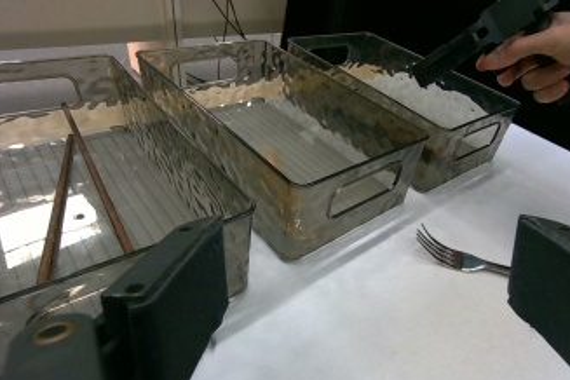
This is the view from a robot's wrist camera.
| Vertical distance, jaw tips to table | 149 mm |
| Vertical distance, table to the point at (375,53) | 53 mm |
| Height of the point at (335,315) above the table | 0 mm |
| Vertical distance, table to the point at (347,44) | 62 mm |
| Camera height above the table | 225 mm |
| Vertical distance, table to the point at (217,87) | 26 mm |
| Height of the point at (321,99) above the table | 48 mm |
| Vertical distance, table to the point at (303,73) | 65 mm |
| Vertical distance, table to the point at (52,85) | 51 mm |
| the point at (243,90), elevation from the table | 18 mm |
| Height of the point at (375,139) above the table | 43 mm |
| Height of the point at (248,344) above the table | 0 mm |
